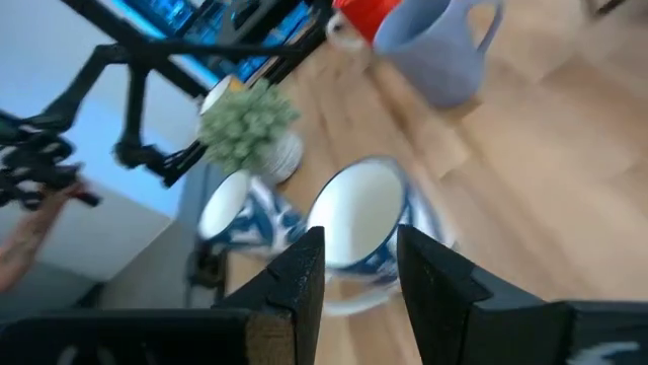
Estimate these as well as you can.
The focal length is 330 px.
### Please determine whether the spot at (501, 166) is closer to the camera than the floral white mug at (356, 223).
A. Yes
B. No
B

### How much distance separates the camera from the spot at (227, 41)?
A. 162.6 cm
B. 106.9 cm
B

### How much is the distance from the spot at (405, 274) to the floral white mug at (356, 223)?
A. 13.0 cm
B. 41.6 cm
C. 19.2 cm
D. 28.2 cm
A

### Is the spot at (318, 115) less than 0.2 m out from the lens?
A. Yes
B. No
B

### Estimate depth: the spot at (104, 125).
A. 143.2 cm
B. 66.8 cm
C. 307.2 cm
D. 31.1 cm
C

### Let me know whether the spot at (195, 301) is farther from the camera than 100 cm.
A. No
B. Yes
B

